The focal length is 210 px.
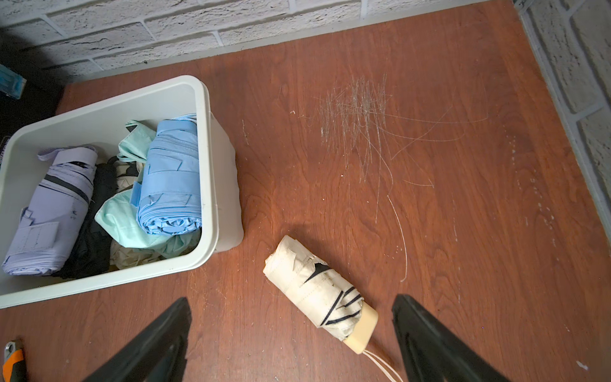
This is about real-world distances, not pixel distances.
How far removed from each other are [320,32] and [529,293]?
52.7 centimetres

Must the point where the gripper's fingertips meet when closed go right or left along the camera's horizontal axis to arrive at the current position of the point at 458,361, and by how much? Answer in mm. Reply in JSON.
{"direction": "right", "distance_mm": 46}

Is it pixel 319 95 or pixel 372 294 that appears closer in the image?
pixel 372 294

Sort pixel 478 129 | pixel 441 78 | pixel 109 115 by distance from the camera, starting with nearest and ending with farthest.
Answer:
pixel 109 115, pixel 478 129, pixel 441 78

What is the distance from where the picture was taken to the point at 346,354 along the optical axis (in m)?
0.287

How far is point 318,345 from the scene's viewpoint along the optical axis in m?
0.295

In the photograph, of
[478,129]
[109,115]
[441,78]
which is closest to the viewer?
[109,115]

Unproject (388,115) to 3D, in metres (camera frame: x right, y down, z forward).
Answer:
(0.155, -0.115, 0.361)

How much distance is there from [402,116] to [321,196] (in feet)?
0.606

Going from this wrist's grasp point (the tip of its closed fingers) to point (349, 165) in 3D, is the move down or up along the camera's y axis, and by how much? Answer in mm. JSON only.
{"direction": "up", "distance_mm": 86}

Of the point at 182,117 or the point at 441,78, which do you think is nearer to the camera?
the point at 182,117

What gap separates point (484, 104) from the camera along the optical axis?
341 mm

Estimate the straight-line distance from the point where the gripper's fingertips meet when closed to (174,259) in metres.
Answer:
0.165

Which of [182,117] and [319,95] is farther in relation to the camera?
[319,95]

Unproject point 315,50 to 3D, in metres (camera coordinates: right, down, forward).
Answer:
(0.036, -0.252, 0.419)

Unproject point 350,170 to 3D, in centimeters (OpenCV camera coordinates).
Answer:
(8.7, -2.7, 34.7)

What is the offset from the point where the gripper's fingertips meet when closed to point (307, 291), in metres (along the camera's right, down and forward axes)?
(0.013, 0.072, 0.177)

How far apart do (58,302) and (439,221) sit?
0.648m

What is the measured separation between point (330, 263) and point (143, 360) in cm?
27.4

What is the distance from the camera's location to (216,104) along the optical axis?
42.4 cm

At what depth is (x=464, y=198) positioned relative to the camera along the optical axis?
311mm

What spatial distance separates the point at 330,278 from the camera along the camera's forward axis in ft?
0.915

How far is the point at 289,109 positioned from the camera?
394 mm

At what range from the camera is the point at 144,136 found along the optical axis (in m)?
0.289

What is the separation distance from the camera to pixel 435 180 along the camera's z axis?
0.323m

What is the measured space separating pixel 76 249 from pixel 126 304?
12.9 centimetres

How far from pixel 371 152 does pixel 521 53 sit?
29.3cm
